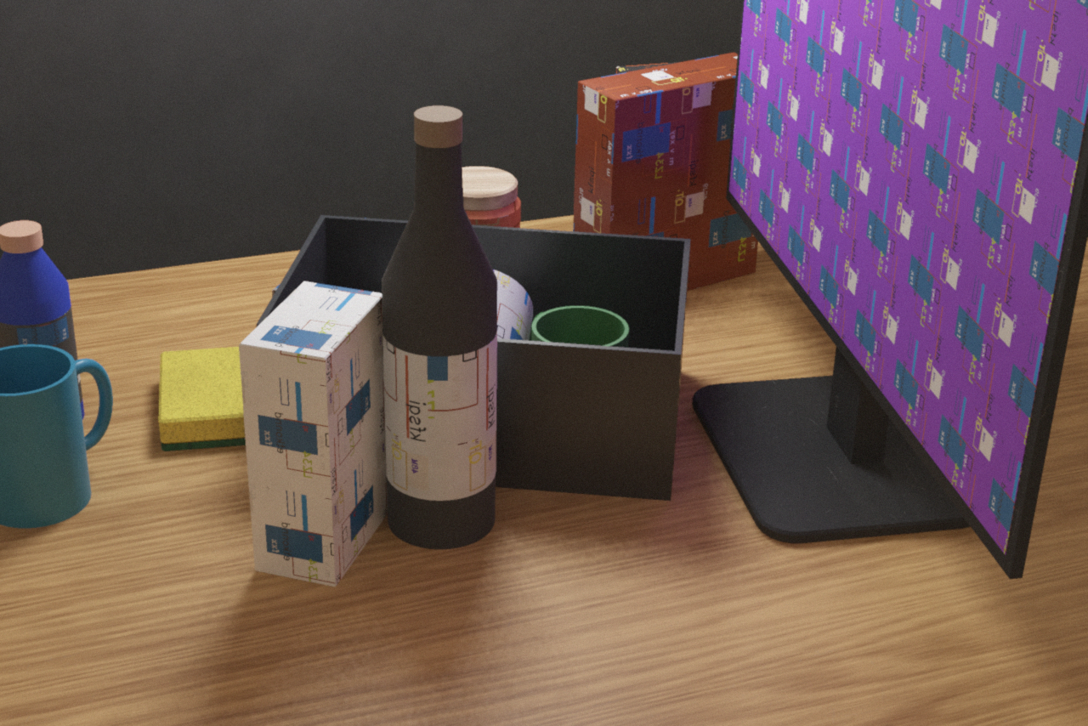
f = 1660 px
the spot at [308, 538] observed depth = 42.7 inches.
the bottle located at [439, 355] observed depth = 42.1 inches.
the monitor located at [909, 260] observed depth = 42.2 inches.
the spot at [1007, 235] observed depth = 36.8 inches.
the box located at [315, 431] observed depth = 41.1 inches.
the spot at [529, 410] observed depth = 46.4 inches.
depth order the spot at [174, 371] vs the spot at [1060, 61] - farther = The spot at [174, 371].
